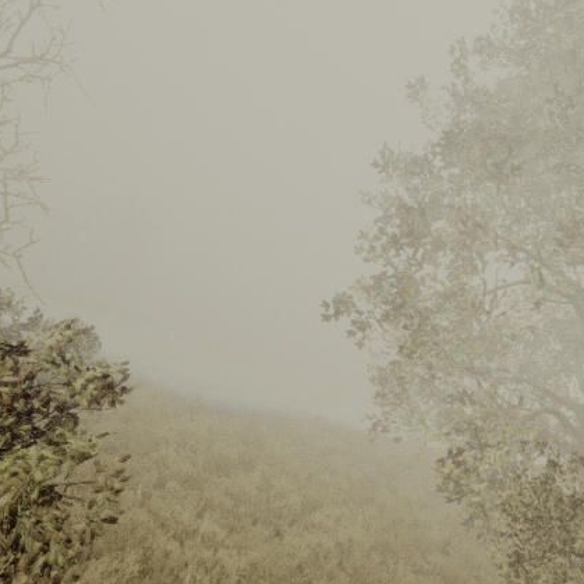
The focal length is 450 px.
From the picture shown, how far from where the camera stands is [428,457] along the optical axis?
16127mm

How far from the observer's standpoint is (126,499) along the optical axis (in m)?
7.00

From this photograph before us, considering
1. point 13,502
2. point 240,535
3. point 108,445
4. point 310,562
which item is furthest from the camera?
point 108,445

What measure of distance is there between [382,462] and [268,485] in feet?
18.3

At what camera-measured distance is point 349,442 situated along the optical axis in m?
16.2

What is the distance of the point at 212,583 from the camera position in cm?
591

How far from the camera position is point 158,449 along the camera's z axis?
399 inches

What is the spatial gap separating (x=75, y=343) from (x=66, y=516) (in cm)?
756

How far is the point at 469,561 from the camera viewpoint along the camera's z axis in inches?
327

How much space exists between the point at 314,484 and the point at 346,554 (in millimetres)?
1838

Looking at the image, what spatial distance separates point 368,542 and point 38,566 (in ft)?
16.0

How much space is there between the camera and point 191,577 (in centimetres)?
608

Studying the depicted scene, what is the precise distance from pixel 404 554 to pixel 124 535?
14.5 feet

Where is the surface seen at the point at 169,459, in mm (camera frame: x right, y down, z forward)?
(-2339, 3223, 9165)

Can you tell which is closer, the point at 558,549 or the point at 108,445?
the point at 558,549

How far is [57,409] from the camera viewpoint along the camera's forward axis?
466 cm

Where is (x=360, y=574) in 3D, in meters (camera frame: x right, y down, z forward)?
(1.03, 4.13, 6.77)

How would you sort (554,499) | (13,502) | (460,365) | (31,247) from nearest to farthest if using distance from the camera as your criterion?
(13,502)
(554,499)
(460,365)
(31,247)

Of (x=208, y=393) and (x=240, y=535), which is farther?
(x=208, y=393)

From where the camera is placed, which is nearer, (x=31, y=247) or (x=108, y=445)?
(x=108, y=445)
